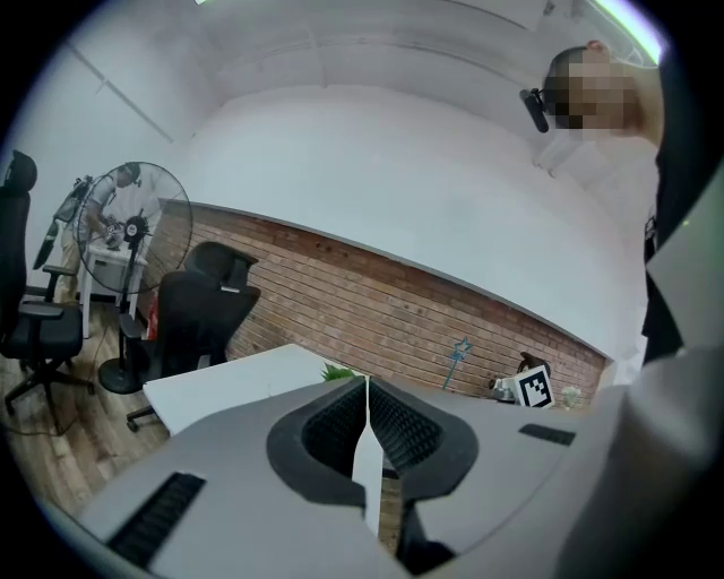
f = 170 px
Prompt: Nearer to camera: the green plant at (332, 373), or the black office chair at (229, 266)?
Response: The green plant

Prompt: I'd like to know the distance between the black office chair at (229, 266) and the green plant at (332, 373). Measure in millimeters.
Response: 589 mm

